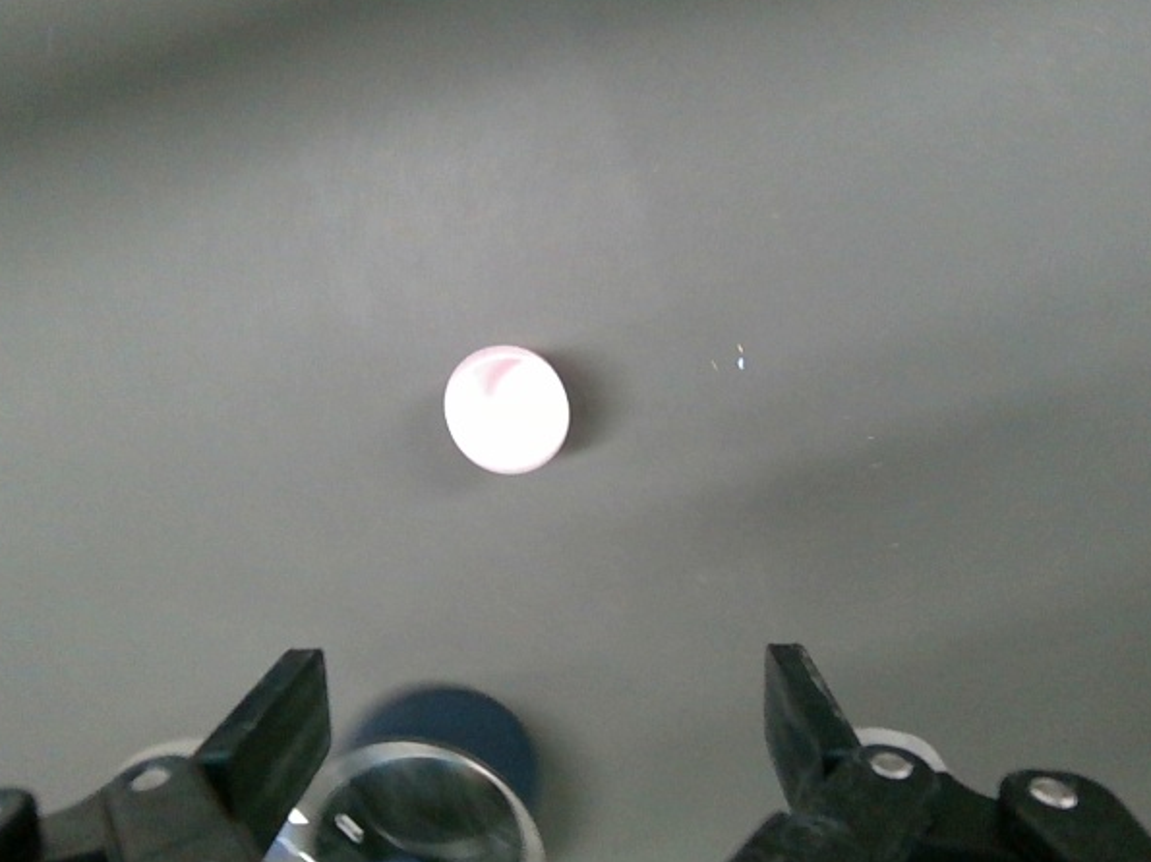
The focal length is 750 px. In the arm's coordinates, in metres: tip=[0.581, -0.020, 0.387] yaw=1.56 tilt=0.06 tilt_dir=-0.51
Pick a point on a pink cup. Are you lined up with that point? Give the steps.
Pink cup: at (509, 410)
Where the gripper would land: (597, 422)
Gap right in the picture ~ -0.057 m
Gap up in the picture ~ 0.016 m
Picture right, in the arm's axes = (cos(yaw), sin(yaw)) = (cos(1.56), sin(1.56)) = (0.011, 1.000)
Picture up, in the arm's axes = (-sin(yaw), cos(yaw)) = (-1.000, 0.011)
Move = gap right * picture right + gap up * picture up = -0.057 * (0.011, 1.000) + 0.016 * (-1.000, 0.011) = (-0.017, -0.057) m
Target = tip + move = (0.581, -0.020) + (-0.017, -0.057) = (0.564, -0.077) m
Length of the move = sqrt((-0.017)**2 + (-0.057)**2) = 0.059 m
Lined up (within 0.02 m)? 0.059 >= 0.02, so no
